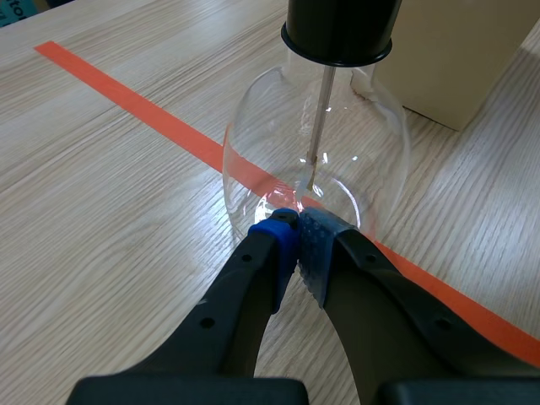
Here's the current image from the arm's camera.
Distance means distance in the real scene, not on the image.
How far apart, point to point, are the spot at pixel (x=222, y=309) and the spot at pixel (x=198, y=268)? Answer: 125 millimetres
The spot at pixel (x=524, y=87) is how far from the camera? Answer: 299 millimetres
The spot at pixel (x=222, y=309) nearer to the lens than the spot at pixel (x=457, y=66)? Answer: yes
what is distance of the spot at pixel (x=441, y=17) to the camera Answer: 219 millimetres
